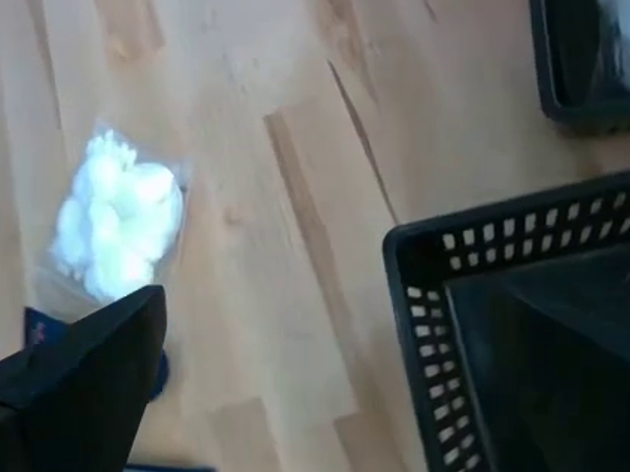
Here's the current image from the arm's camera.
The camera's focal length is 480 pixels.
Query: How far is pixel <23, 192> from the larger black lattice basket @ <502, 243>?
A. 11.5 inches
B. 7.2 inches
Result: A. 11.5 inches
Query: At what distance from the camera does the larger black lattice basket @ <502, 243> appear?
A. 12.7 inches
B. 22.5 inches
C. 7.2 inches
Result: C. 7.2 inches
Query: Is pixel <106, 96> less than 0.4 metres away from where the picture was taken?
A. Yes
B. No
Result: A. Yes
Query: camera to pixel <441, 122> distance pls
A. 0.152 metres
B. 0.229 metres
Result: B. 0.229 metres
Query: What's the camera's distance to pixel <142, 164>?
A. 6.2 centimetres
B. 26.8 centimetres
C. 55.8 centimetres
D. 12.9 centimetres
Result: B. 26.8 centimetres
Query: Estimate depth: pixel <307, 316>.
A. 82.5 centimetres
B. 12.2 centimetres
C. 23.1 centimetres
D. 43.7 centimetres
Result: C. 23.1 centimetres
